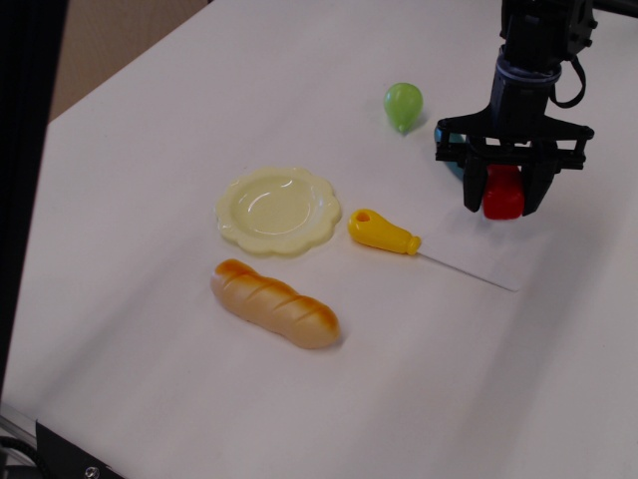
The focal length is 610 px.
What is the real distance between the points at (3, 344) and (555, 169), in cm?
36.1
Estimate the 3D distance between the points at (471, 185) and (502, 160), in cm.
2.8
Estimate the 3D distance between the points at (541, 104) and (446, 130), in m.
0.063
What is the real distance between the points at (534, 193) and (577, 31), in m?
0.118
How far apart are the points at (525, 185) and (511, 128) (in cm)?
6.2
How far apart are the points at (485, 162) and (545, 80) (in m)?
0.069
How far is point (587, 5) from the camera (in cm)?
34.4
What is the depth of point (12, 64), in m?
0.125
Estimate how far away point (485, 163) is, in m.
0.421
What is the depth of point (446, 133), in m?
0.418
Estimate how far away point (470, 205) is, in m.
0.447
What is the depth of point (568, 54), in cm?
35.8
